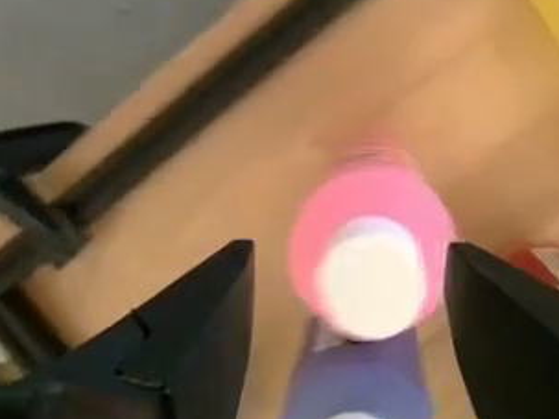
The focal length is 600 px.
The breadth of the white cap at (371,279) is about 1.0 inches.
A string stretched from the white cap at (371,279) to the tall pink bottle at (371,231) would measure 0.5 inches.
